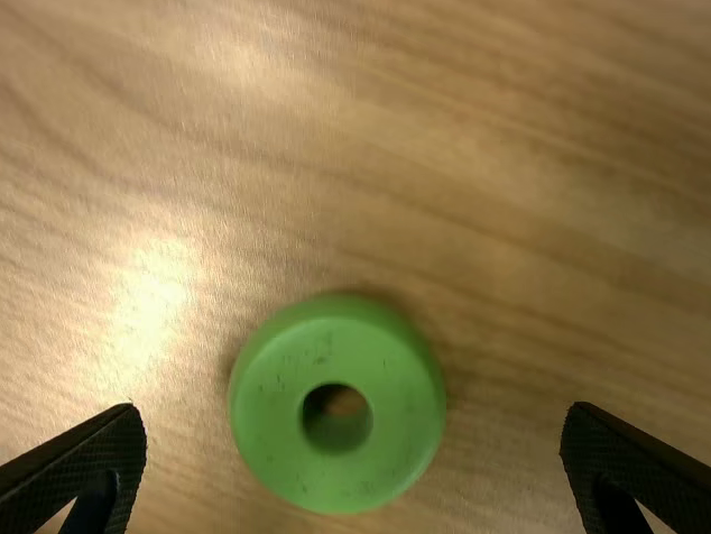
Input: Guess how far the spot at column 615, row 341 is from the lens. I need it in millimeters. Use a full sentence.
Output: The z-distance from the camera to the spot at column 615, row 341 is 117 mm.
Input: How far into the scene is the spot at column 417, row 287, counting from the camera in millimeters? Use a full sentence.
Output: The spot at column 417, row 287 is at a depth of 116 mm.
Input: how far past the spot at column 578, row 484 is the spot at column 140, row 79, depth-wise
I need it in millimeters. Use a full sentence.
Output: Taking the spot at column 578, row 484 as the reference, the spot at column 140, row 79 is farther away by 23 mm.
